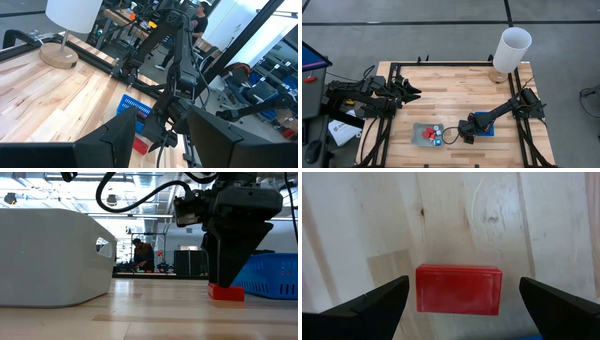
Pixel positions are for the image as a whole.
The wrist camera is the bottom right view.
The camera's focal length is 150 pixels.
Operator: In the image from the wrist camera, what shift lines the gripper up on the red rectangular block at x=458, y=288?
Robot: 0.2 inches to the left and 0.2 inches down
